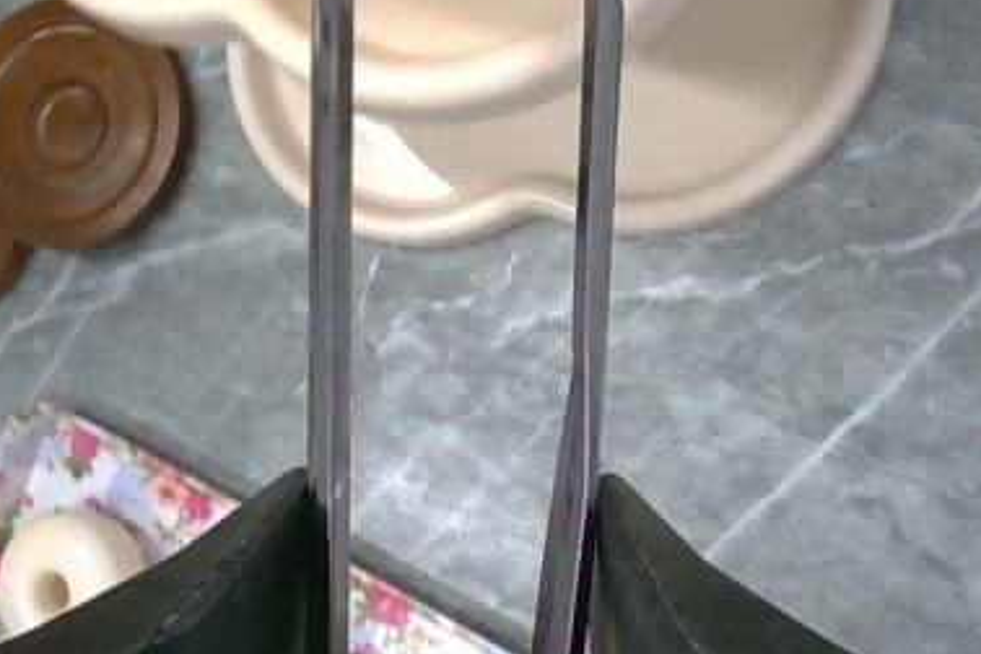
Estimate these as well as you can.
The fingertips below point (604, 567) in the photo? nope
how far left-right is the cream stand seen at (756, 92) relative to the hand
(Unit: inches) 3.8 to the right
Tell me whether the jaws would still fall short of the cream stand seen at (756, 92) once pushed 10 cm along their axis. yep
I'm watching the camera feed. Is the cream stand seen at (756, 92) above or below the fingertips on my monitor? above
